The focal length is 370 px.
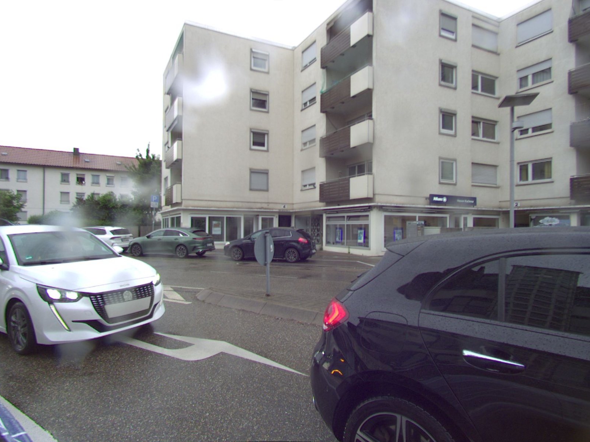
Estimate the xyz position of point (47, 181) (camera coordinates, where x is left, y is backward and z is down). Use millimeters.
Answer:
(33606, -48575, -5167)

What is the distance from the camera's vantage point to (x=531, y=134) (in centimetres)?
2223

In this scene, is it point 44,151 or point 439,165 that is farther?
point 44,151

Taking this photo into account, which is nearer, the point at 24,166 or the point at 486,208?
the point at 486,208

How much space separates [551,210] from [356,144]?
1144 cm

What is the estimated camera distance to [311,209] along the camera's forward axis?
24.8 meters

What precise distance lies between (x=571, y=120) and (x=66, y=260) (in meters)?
24.3

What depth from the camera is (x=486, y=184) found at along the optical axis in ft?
76.6

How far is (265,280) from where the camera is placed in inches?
399

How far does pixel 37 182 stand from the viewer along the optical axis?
4801 centimetres

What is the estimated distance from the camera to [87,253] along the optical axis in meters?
4.82

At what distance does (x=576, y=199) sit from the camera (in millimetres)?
20091

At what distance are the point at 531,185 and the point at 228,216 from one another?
60.8 ft

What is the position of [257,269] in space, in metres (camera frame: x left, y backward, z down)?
(1.34, -13.18, 1.70)

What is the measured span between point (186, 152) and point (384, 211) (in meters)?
13.0

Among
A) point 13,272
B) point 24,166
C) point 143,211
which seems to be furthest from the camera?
point 24,166

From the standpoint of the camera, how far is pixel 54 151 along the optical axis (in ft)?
173

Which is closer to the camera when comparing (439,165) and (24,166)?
(439,165)

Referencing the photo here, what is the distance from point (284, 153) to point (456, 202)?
11956mm

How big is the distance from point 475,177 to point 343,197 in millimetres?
8554

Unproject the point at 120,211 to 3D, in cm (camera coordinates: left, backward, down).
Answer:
(1735, -3591, -88)

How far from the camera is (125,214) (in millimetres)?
36029

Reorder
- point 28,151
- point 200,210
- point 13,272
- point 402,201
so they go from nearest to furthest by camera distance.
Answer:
1. point 13,272
2. point 402,201
3. point 200,210
4. point 28,151
